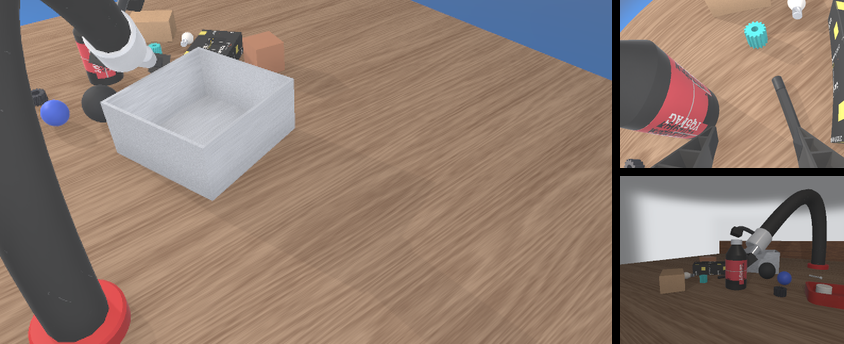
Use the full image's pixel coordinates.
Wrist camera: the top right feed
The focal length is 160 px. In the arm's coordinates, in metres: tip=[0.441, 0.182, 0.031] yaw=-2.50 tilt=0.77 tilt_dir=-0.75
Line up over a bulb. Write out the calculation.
Bulb: at (796, 5)
Spot straight below the gripper: (760, 136)
Error right in the image ≈ 0.045 m
Error up in the image ≈ 0.142 m
Image right, in the arm's axes = (cos(yaw), sin(yaw)) = (cos(-2.50), sin(-2.50)) = (-0.801, -0.598)
Image up, in the arm's axes = (-sin(yaw), cos(yaw)) = (0.598, -0.801)
Move = error right · image right + error up · image up = 0.045 · (-0.801, -0.598) + 0.142 · (0.598, -0.801) = (0.049, -0.141) m
Target = tip + move = (0.441, 0.182) + (0.049, -0.141) = (0.490, 0.041) m
Distance to move = √(0.049² + (-0.141)²) = 0.149 m
Lined up to begin with (within 0.02 m)? 0.149 ≥ 0.02, so no
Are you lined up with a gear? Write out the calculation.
Gear: at (757, 36)
Spot straight below the gripper: (760, 136)
Error right in the image ≈ -0.001 m
Error up in the image ≈ 0.096 m
Image right, in the arm's axes = (cos(yaw), sin(yaw)) = (cos(-2.50), sin(-2.50)) = (-0.801, -0.598)
Image up, in the arm's axes = (-sin(yaw), cos(yaw)) = (0.598, -0.801)
Move = error right · image right + error up · image up = -0.001 · (-0.801, -0.598) + 0.096 · (0.598, -0.801) = (0.058, -0.076) m
Target = tip + move = (0.441, 0.182) + (0.058, -0.076) = (0.499, 0.106) m
Distance to move = √(0.058² + (-0.076)²) = 0.096 m
Lined up (within 0.02 m)? 0.096 ≥ 0.02, so no
